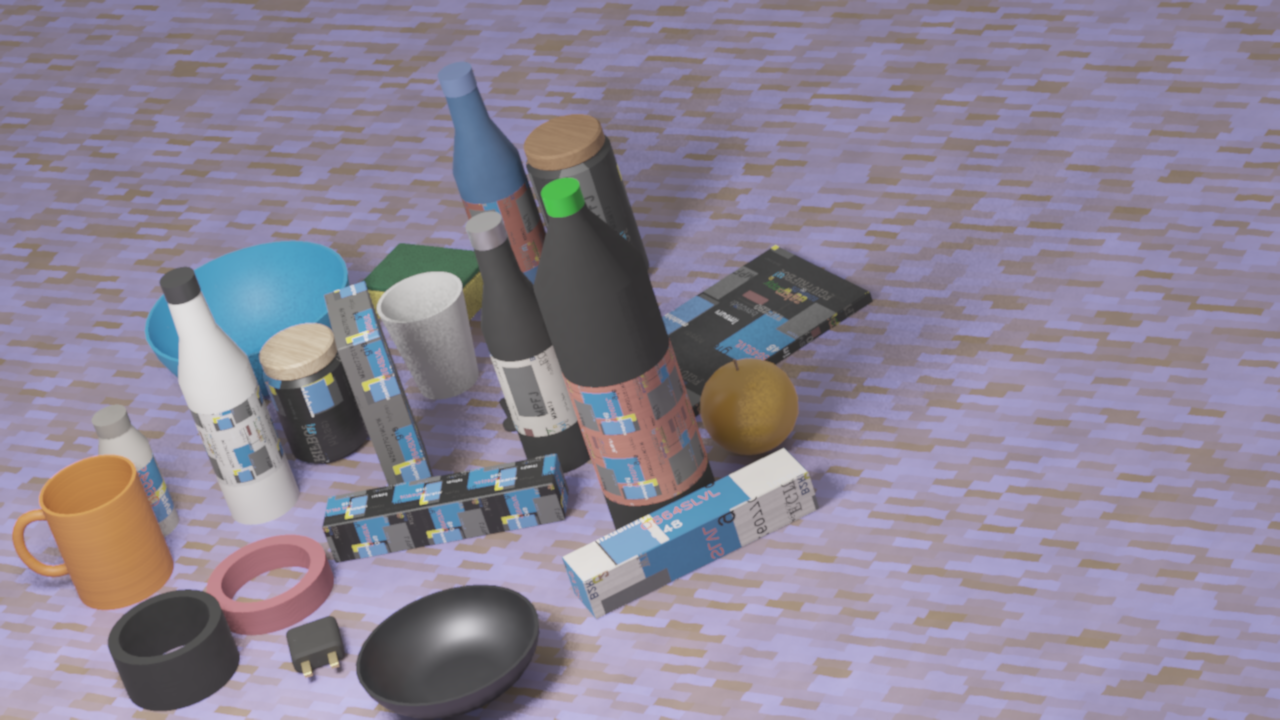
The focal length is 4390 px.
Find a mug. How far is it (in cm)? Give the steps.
Location: (100, 533)
Opposite edges: (60, 471), (116, 608)
Apparent size = sqrt((116 - 60)^2 + (608 - 471)^2) = 148 px
True size ≈ 12.3 cm
Distance from the camera = focal length * true size / apparent size = 4390 * 12.3 / 148 = 364.8 cm
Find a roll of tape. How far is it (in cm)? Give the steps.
Location: (181, 666)
Opposite edges: (119, 672), (228, 628)
Apparent size = sqrt((228 - 119)^2 + (672 - 628)^2) = 118 px
True size ≈ 9.2 cm
Distance from the camera = focal length * true size / apparent size = 4390 * 9.2 / 118 = 342.3 cm
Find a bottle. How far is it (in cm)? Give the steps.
Location: (491, 168)
Opposite edges: (457, 185), (522, 163)
Apparent size = sqrt((522 - 457)^2 + (185 - 163)^2) = 69 px
True size ≈ 5.8 cm
Distance from the camera = focal length * true size / apparent size = 4390 * 5.8 / 69 = 369.0 cm
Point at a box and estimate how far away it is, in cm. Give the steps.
Location: (690, 533)
Opposite edges: (574, 590), (808, 474)
Apparent size = sqrt((808 - 574)^2 + (590 - 474)^2) = 261 px
True size ≈ 20.5 cm
Distance from the camera = focal length * true size / apparent size = 4390 * 20.5 / 261 = 344.8 cm
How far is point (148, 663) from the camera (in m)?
3.44
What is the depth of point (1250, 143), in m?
3.72
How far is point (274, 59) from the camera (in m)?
4.34
